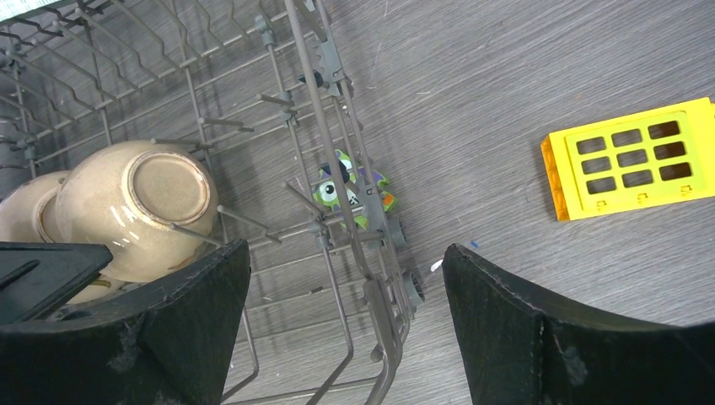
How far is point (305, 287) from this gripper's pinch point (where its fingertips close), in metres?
0.201

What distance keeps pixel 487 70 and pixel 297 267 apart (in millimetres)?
241

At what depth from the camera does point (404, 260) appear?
314 mm

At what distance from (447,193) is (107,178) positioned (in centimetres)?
25.5

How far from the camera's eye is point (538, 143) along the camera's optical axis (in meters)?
0.291

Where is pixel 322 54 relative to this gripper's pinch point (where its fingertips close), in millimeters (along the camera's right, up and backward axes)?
(-19, 127, -111)

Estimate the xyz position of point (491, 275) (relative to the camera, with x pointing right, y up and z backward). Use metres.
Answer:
(0.040, -0.020, -0.105)

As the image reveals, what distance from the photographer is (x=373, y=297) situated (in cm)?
17.2

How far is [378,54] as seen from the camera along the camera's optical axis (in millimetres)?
333

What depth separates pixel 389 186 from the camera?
1.058ft

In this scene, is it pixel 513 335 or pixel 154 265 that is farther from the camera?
pixel 154 265

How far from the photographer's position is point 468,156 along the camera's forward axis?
12.01 inches

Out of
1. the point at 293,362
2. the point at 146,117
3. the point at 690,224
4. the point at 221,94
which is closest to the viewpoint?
the point at 690,224

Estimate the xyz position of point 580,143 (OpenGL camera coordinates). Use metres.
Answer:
(0.160, 0.045, -0.254)

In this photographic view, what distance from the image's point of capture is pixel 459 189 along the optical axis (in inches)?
12.02

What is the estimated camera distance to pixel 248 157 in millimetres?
364

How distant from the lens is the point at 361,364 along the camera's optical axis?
318 millimetres

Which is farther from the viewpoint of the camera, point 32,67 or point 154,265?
point 32,67

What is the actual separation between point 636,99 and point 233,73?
35.7 centimetres

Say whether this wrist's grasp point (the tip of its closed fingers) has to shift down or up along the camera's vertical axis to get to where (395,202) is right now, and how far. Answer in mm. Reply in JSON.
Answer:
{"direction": "up", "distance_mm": 22}

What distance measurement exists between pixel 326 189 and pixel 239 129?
0.366 ft

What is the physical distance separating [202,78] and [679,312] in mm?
463

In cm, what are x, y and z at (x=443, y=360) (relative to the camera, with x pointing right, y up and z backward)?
(7.5, -12.7, -29.9)

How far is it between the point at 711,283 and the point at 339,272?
0.899 ft

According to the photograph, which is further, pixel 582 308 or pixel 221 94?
pixel 221 94

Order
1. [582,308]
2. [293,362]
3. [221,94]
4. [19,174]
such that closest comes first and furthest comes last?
1. [582,308]
2. [293,362]
3. [221,94]
4. [19,174]

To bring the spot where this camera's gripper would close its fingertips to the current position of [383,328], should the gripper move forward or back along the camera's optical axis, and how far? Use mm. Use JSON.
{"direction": "forward", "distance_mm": 24}
